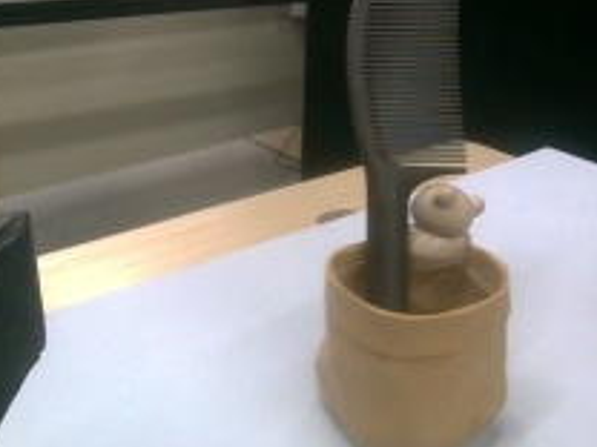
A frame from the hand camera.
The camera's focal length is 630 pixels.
Q1. I'd like the distance from the camera to the cup seen at column 414, row 353. In cm, please. Digits only.
A1. 24.0

Q2. I'd like the distance from the camera to the spot at column 302, row 147. In cm, please. Digits only.
A2. 146.4

Q3. I'd like the distance from the camera to the spot at column 380, row 287. In cm, please. Digits only.
A3. 27.4

Q4. I'd like the distance from the camera to the spot at column 558, row 93. In cm, please. Digits only.
A4. 109.7

Q5. I'd like the distance from the camera to the spot at column 53, row 402. In cm, please. Digits only.
A5. 29.0

Q6. I'd like the distance from the camera to the spot at column 374, row 325. In cm, please. Digits only.
A6. 23.9

Q7. Find the depth of the spot at column 308, row 414. In cm, please. Digits only.
A7. 29.4

